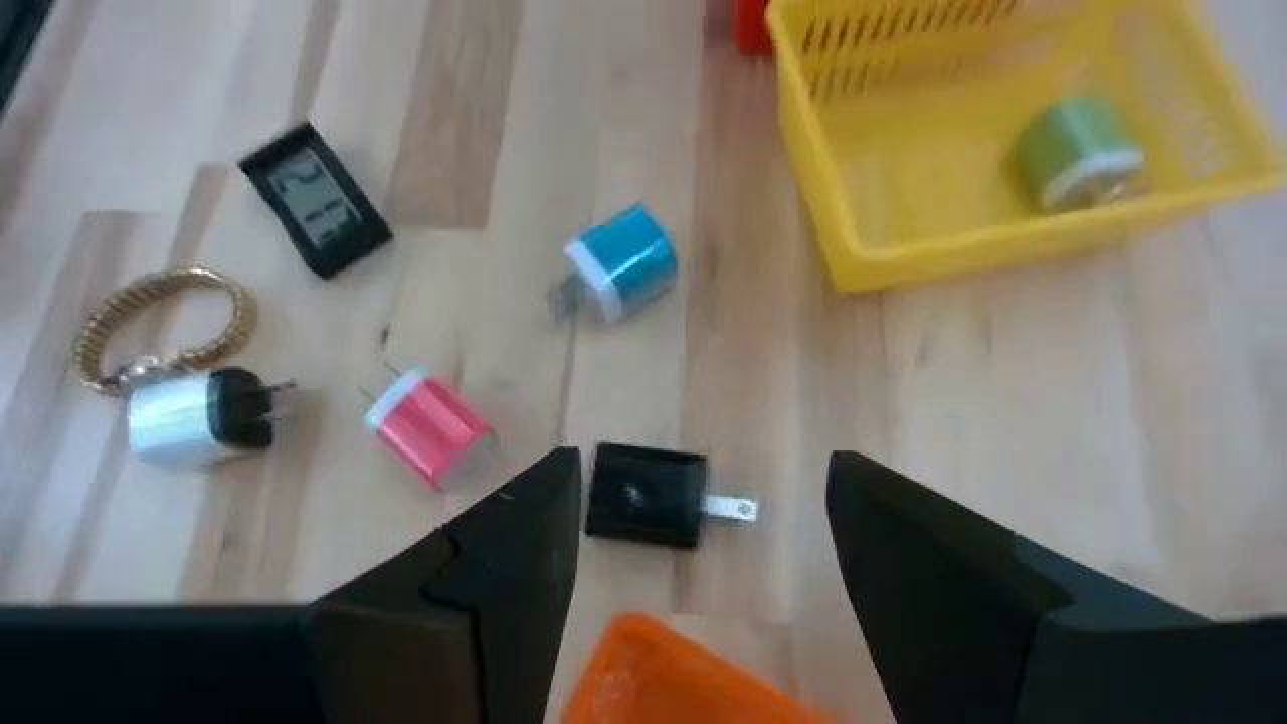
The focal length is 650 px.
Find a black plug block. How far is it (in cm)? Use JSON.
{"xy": [648, 493], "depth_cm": 21.0}
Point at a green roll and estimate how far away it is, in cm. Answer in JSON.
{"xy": [1076, 149], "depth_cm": 25.0}
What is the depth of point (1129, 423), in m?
0.247
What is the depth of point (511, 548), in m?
0.070
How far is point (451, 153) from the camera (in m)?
0.289
